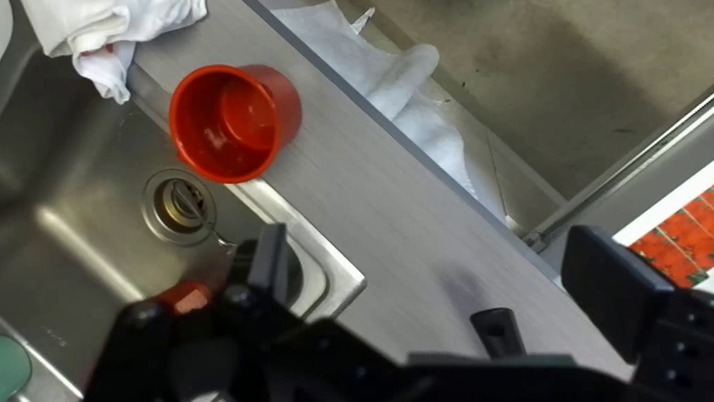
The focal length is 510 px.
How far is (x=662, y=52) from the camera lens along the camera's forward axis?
3.952 ft

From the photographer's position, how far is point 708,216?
0.582m

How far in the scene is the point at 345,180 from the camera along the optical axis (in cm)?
45.1

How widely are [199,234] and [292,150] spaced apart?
32.6 cm

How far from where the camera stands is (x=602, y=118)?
1283 millimetres

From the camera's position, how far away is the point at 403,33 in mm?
1309

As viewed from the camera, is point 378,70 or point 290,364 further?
point 378,70

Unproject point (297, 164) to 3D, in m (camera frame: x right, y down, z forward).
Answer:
(-0.054, -0.033, 0.457)

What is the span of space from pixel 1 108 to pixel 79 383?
346 millimetres

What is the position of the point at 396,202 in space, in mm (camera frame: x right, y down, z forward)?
(33, 1, 448)

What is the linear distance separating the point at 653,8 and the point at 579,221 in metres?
0.866

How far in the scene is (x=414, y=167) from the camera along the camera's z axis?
43.4 cm

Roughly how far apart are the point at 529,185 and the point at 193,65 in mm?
717

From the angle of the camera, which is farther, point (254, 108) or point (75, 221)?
point (75, 221)

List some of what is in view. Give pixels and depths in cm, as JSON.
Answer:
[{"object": "counter", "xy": [368, 198], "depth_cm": 45.2}, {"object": "red cup", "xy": [235, 122], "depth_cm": 45.6}]

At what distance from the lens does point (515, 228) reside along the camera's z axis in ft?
2.207

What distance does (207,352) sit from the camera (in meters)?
0.109

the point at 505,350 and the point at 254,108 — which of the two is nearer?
the point at 505,350
